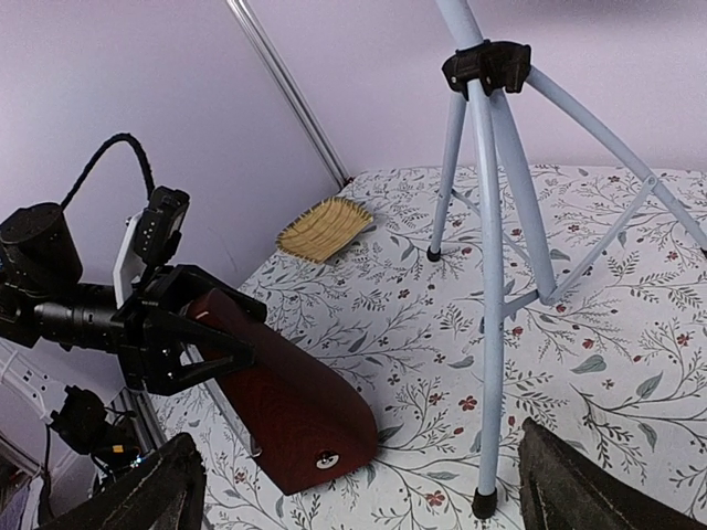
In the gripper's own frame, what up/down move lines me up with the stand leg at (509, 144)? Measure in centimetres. up: 6
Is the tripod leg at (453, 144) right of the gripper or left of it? right
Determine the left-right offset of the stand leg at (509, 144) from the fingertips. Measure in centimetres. right: 11
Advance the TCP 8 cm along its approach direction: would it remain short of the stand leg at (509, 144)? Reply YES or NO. YES
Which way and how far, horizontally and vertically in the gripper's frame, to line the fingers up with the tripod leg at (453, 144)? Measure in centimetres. right: 8, then up: 5
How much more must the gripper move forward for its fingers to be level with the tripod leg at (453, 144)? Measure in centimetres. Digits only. 26
